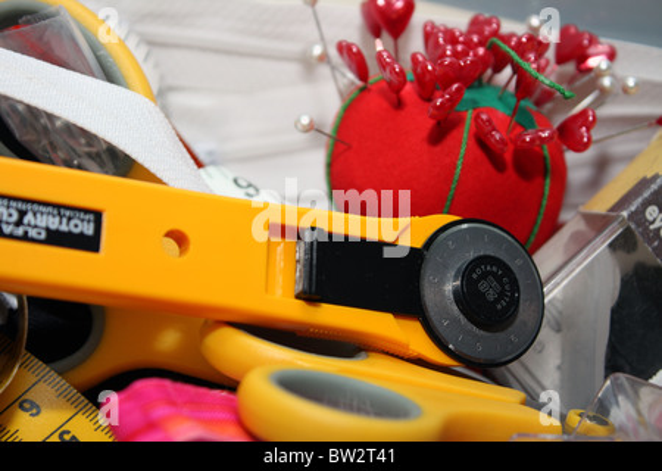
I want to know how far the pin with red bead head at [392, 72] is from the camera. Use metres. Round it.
0.33 metres
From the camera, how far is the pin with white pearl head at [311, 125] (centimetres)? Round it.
36 centimetres
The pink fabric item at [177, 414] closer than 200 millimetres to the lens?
No
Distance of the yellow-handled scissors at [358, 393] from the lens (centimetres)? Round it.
27 centimetres
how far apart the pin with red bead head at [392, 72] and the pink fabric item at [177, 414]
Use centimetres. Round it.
13 centimetres
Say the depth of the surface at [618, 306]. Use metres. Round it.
0.34 metres
